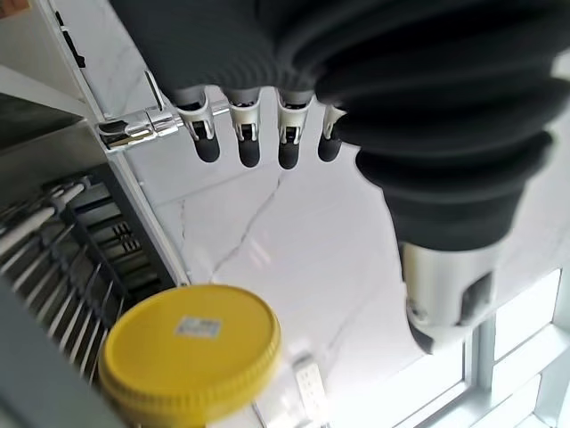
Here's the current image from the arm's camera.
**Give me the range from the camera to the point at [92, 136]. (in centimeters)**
34.7 centimeters

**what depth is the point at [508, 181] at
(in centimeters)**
6.4 centimeters

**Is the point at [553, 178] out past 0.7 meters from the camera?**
yes

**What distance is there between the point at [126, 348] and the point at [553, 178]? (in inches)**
50.3 inches

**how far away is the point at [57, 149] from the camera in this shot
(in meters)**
0.332 meters

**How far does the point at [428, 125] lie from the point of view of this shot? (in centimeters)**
6.1 centimeters

